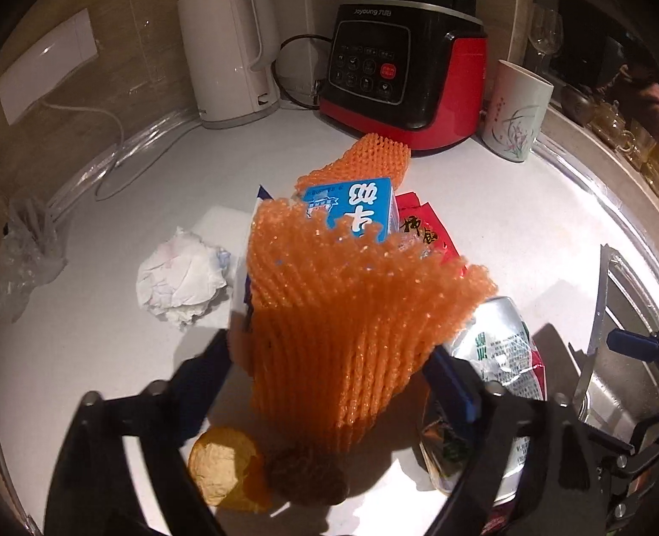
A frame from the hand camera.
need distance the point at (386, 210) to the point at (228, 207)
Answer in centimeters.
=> 17 cm
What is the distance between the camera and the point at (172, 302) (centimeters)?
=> 14 cm
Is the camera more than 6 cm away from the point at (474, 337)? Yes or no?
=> yes
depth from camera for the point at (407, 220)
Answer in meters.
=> 0.19 m
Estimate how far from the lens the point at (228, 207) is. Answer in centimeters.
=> 25 cm
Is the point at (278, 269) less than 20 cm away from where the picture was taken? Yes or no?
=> yes
